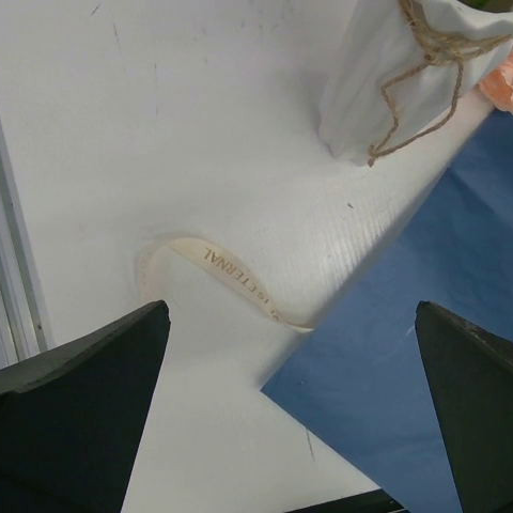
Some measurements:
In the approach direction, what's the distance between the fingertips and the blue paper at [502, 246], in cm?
17.9 cm

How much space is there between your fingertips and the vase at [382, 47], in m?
0.133 m

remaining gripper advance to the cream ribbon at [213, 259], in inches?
6.4 in

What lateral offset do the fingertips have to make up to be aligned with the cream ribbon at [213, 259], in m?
0.073 m to the left

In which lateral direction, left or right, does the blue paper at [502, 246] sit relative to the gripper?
Right

